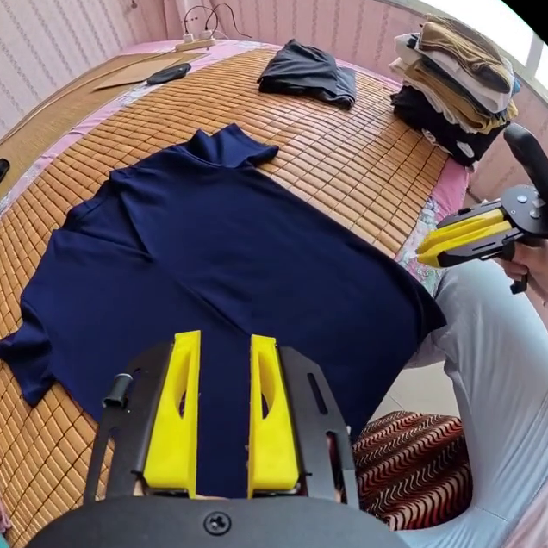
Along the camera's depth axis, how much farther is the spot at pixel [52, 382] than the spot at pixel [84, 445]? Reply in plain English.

by 1.5 inches

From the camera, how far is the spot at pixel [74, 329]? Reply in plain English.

Somewhere near 12.6 inches.

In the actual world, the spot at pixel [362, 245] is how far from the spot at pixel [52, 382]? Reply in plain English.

Estimated: 23.7 inches.

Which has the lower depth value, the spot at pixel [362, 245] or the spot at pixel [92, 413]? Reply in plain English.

The spot at pixel [92, 413] is the nearer one.

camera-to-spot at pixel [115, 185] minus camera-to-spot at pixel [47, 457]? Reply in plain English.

About 10.3 inches.

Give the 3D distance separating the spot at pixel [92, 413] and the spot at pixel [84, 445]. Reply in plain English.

Around 2.3 inches.

